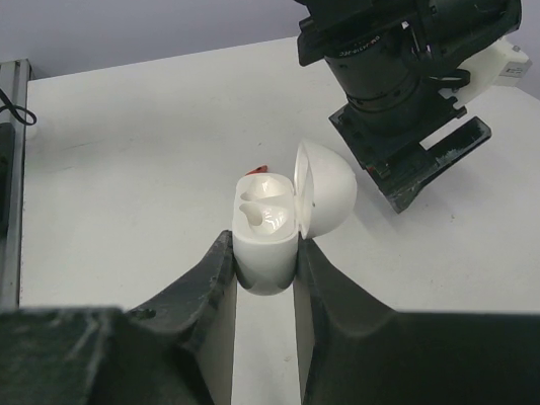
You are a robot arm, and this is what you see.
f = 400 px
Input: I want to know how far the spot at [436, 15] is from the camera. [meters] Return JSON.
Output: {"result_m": 0.230}
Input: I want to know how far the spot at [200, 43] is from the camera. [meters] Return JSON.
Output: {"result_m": 0.760}
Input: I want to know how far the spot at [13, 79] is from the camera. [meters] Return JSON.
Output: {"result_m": 0.617}
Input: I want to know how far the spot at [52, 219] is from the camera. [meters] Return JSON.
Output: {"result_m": 0.402}
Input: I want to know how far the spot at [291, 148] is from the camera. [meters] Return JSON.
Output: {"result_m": 0.486}
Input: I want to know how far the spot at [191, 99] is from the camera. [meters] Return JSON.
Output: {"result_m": 0.568}
